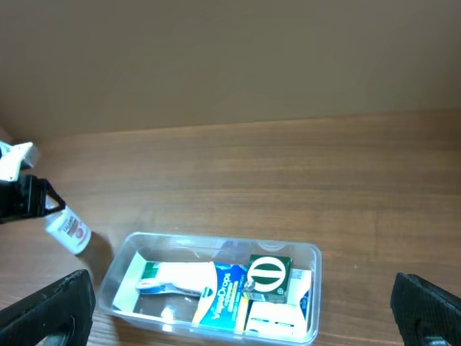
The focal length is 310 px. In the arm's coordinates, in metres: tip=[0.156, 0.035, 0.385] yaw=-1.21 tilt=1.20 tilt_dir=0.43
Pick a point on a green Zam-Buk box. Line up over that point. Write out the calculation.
Green Zam-Buk box: at (265, 288)
Going straight down, the gripper lands: below the picture
Gap right in the picture ≈ -0.042 m
Gap up in the picture ≈ 0.143 m
Picture right, in the arm's axes = (cos(yaw), sin(yaw)) = (cos(-1.21), sin(-1.21)) = (0.353, -0.936)
Picture up, in the arm's axes = (-sin(yaw), cos(yaw)) = (0.936, 0.353)
Move = gap right × picture right + gap up × picture up = -0.042 × (0.353, -0.936) + 0.143 × (0.936, 0.353) = (0.119, 0.090) m
New position = tip + move = (0.156, 0.035) + (0.119, 0.090) = (0.275, 0.125) m
Length of the move = √(0.119² + 0.090²) = 0.149 m
Lined up already (within 0.02 m)? 0.149 ≥ 0.02, so no
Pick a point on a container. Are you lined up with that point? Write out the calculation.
Container: at (216, 250)
Going straight down, the gripper lands: below the picture
Gap right in the picture ≈ -0.122 m
Gap up in the picture ≈ 0.216 m
Picture right, in the arm's axes = (cos(yaw), sin(yaw)) = (cos(-1.21), sin(-1.21)) = (0.353, -0.936)
Picture up, in the arm's axes = (-sin(yaw), cos(yaw)) = (0.936, 0.353)
Move = gap right × picture right + gap up × picture up = -0.122 × (0.353, -0.936) + 0.216 × (0.936, 0.353) = (0.159, 0.190) m
New position = tip + move = (0.156, 0.035) + (0.159, 0.190) = (0.315, 0.225) m
Length of the move = √(0.159² + 0.190²) = 0.248 m
Lined up (within 0.02 m)? 0.248 ≥ 0.02, so no
